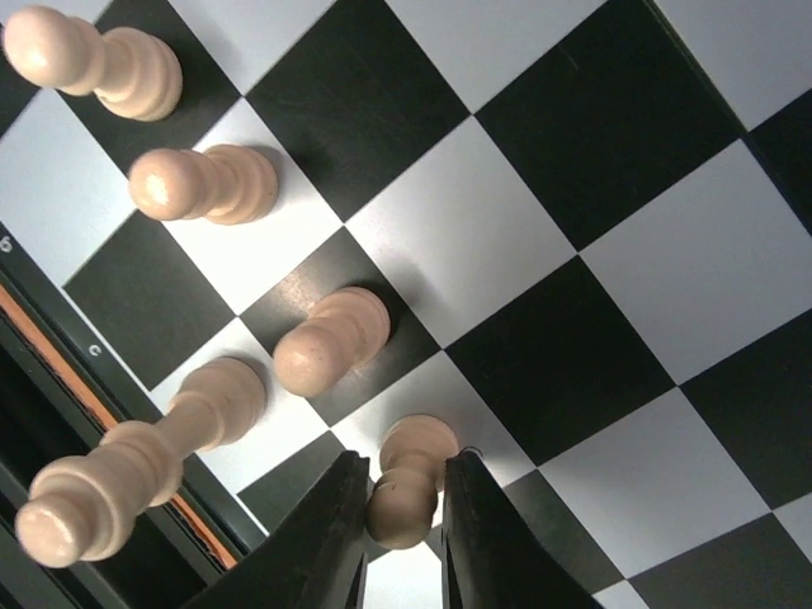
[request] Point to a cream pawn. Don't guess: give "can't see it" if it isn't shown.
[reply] x=407, y=485
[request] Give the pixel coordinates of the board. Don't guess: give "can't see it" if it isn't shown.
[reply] x=533, y=241
